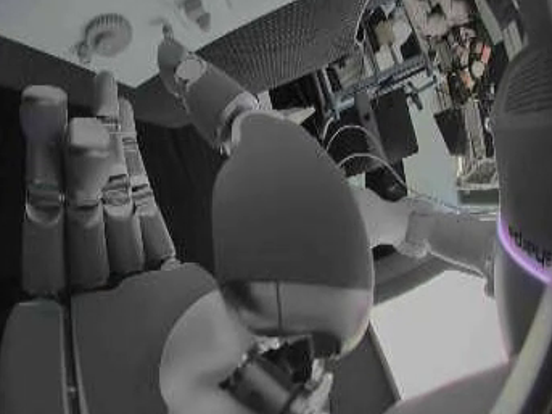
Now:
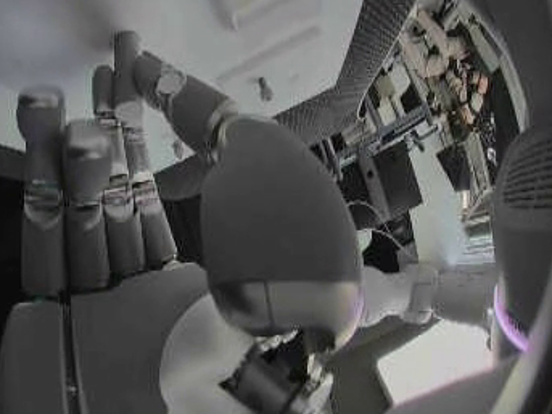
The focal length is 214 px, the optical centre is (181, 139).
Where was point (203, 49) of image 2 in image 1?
out of view
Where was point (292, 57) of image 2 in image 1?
out of view
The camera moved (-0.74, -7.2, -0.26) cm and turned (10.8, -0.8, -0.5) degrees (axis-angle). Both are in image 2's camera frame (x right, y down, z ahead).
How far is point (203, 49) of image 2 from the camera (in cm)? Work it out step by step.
Same point in image 1: out of view, so can't triangulate
Depth ≈ 16.9 cm
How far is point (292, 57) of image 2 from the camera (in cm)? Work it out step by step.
Same point in image 1: out of view, so can't triangulate
Depth ≈ 19.3 cm
